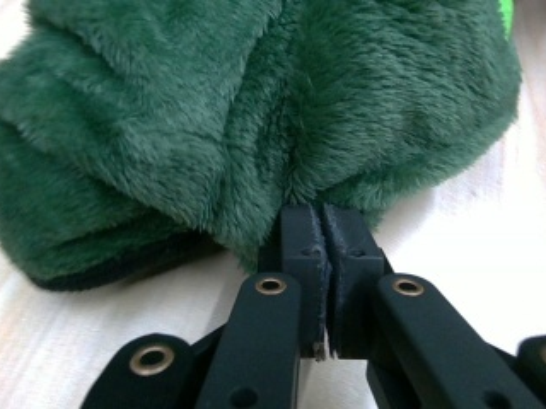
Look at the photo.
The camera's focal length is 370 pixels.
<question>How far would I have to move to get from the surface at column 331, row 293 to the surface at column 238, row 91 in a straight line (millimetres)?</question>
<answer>56 millimetres</answer>
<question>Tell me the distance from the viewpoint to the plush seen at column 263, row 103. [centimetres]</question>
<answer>8.5 centimetres</answer>
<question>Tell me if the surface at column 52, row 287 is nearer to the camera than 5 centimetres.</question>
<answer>no</answer>
